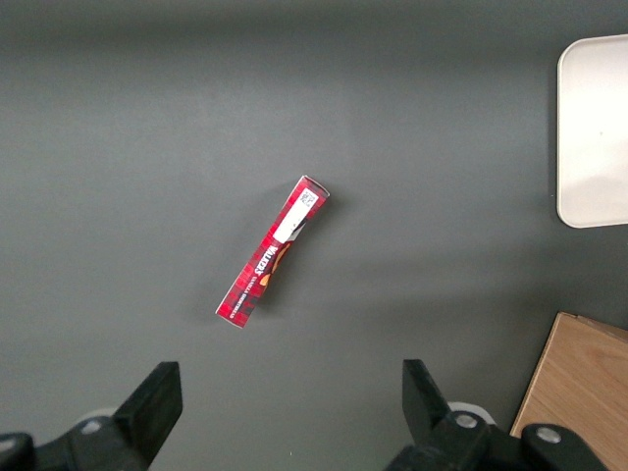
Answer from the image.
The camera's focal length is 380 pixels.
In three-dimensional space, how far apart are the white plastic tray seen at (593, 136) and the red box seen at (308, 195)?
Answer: approx. 42.9 centimeters
